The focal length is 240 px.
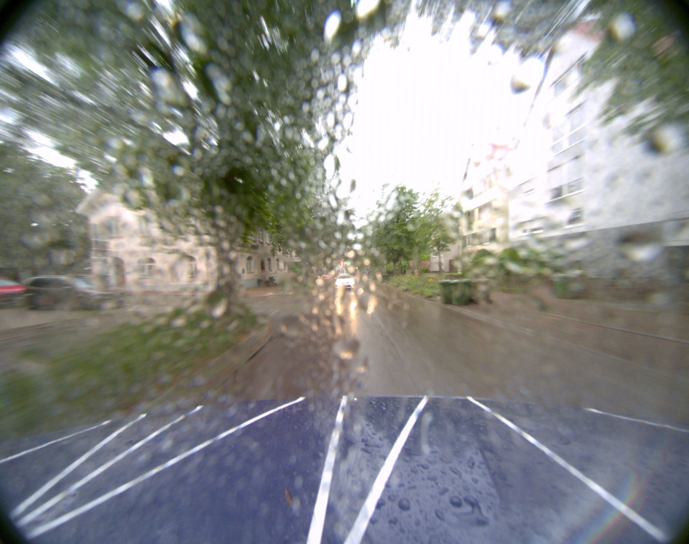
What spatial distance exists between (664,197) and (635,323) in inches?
302

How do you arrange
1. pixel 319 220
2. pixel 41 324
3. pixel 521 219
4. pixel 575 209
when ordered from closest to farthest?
pixel 41 324, pixel 575 209, pixel 521 219, pixel 319 220

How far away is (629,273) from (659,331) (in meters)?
8.25

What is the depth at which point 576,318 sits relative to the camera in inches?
289

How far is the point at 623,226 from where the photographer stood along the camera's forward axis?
11.4 meters

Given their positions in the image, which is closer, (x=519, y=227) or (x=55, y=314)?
(x=55, y=314)

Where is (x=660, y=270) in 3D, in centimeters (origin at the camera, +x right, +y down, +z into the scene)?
(1304, -16, 1003)

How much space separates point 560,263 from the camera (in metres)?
12.8

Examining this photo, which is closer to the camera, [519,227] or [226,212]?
[226,212]

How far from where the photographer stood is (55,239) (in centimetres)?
2130

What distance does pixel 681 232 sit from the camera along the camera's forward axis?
30.8 ft

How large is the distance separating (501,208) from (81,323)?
1073 inches

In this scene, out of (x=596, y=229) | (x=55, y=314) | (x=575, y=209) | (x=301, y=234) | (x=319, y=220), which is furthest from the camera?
(x=319, y=220)

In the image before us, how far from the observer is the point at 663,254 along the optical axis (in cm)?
993

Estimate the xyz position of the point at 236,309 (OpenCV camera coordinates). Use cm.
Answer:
(-295, 92, 650)

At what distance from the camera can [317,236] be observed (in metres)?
22.1

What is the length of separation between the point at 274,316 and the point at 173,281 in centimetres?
1442

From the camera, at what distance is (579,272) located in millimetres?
13991

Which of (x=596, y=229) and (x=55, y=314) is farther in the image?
(x=596, y=229)

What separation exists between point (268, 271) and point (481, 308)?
23712 millimetres

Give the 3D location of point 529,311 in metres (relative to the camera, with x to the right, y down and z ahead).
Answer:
(6.78, 1.34, 8.92)

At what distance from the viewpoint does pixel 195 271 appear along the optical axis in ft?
63.8

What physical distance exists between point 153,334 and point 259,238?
71.3 ft
